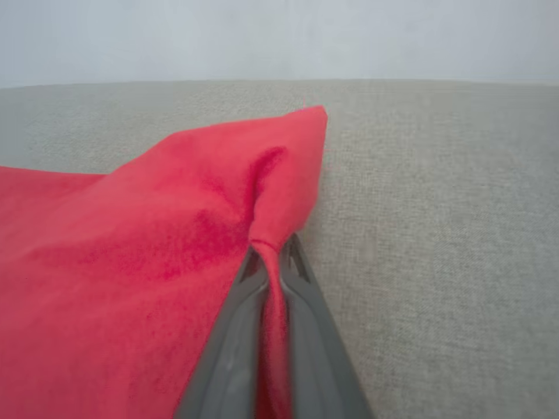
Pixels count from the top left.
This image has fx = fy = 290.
Point column 85, row 132 appears at a camera distance of 0.254 m.
Point column 99, row 24 appears at a camera distance of 0.483 m.
Point column 540, row 324 appears at a camera distance of 0.096 m.
Point column 65, row 32 appears at a camera distance of 0.506 m.
Point column 356, row 64 appears at a camera distance of 0.435 m.
Point column 330, row 87 appears at a camera distance of 0.254 m.
The actual distance between point column 356, row 64 and point column 330, row 87 is close to 0.222 m.
